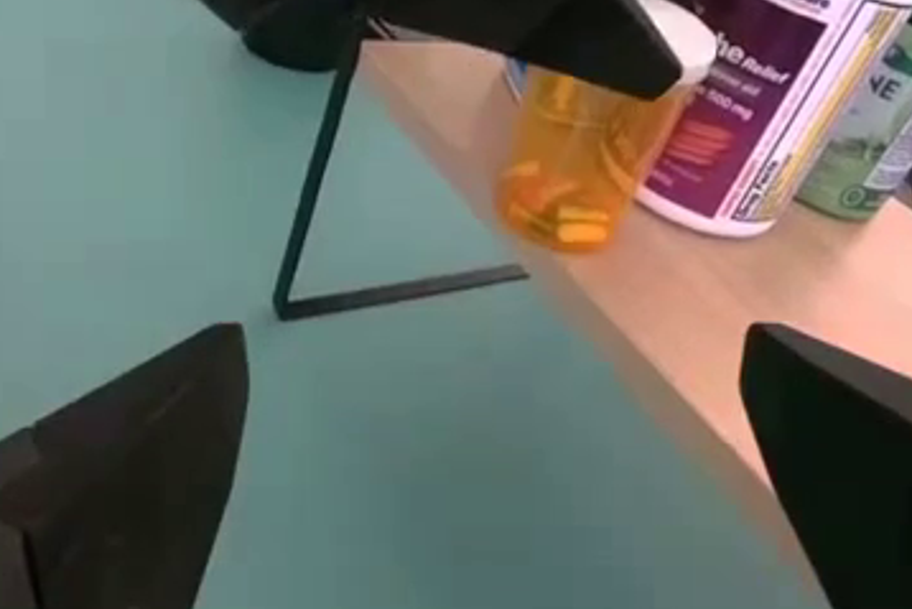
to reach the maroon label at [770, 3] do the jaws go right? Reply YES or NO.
YES

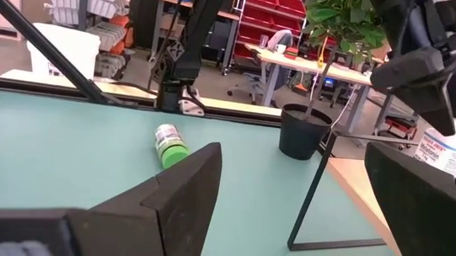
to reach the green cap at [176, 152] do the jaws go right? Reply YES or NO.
NO

